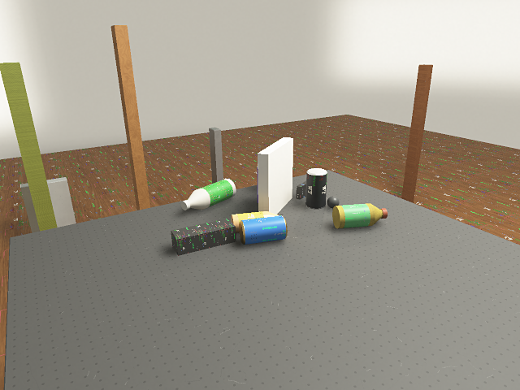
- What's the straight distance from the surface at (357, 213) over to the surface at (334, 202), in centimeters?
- 15.3 cm
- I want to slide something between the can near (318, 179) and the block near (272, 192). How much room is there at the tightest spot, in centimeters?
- 6.2 cm
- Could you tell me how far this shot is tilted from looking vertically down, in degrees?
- 69°
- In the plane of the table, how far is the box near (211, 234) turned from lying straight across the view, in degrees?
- 27°
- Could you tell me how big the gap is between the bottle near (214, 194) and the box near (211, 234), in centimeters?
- 16.7 cm
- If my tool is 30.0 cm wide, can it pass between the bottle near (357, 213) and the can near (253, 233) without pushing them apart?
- no
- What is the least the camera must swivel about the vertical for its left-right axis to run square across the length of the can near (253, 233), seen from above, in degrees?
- 76°
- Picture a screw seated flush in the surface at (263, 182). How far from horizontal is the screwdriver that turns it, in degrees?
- 0°
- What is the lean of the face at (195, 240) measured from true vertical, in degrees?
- 0°
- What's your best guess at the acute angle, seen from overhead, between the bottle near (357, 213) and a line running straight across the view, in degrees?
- 9°
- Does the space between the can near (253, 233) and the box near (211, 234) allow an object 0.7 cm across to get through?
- yes
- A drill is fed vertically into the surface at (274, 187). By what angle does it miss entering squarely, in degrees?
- 90°
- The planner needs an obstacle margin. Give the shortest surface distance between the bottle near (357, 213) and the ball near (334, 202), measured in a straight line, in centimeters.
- 8.9 cm
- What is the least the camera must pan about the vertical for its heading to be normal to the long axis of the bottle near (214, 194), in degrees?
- 51°
